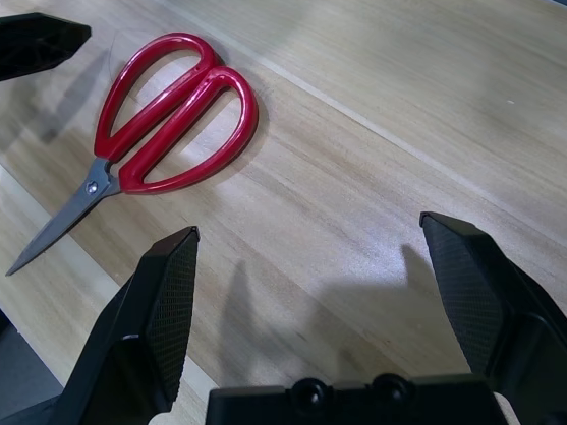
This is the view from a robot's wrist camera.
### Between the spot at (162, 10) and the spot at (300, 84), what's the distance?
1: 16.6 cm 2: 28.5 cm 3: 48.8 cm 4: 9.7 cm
4: 9.7 cm

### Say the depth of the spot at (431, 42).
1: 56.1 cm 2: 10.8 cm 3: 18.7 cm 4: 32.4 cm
3: 18.7 cm

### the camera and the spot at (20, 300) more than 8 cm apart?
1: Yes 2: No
1: Yes

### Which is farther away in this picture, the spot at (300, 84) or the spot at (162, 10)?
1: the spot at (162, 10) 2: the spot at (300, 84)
1: the spot at (162, 10)

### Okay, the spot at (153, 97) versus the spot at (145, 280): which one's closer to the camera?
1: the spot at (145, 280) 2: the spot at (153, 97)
1: the spot at (145, 280)

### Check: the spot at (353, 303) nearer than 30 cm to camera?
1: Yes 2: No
1: Yes

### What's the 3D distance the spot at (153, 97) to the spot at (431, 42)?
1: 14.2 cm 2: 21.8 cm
1: 14.2 cm

